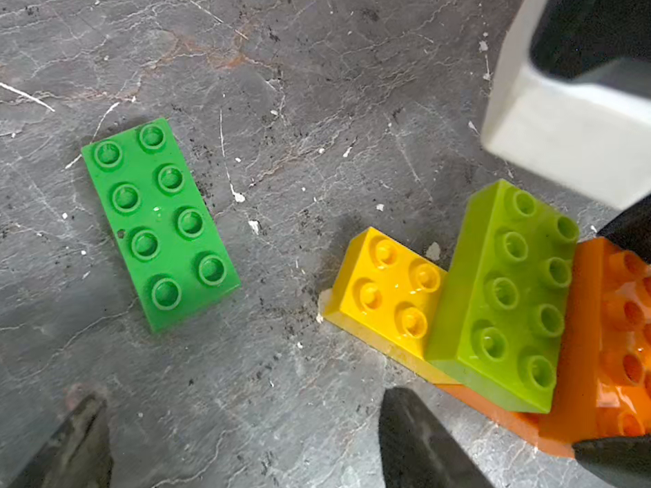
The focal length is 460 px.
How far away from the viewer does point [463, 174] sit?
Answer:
It's roughly 22.2 cm from the lens.
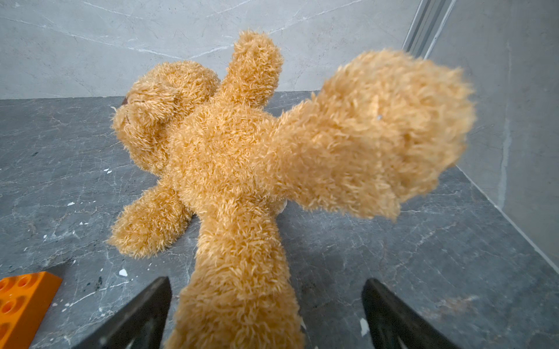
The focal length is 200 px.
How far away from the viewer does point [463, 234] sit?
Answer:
It's roughly 20.0 cm from the lens.
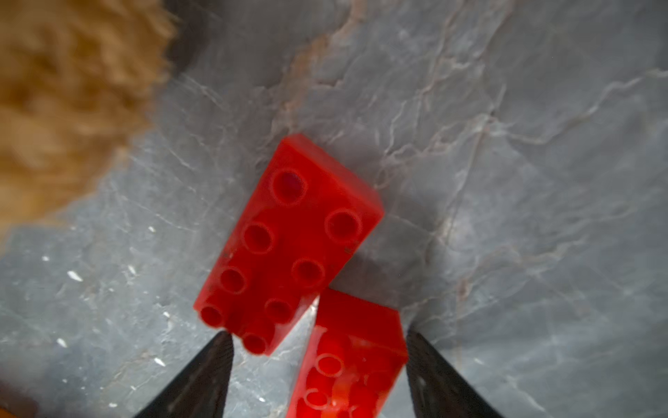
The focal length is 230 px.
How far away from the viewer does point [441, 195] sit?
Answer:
It's roughly 7.5 cm from the lens.
